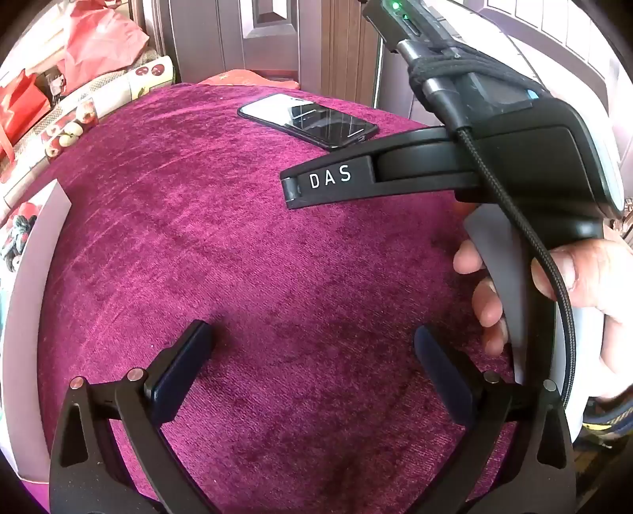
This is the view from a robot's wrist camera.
Out of the magenta plush cloth seen at <222, 245> and the black phone seen at <309, 121>, which one is the farther away? The black phone
Roughly how far is the black phone seen at <309, 121> from the point at <133, 150> in the actual scene? Answer in cm. 22.7 centimetres
If I'm looking through this camera, how far away is the point at <158, 367>? Answer in cm. 6.8 centimetres
what is distance of the point at <424, 214> to the camera
Answer in cm. 15.7 centimetres
Depth estimate for the point at <412, 282>, please. Answer in cm. 12.6 centimetres
Report the depth value at the point at <230, 181>. Answer in cm. 17.8 centimetres
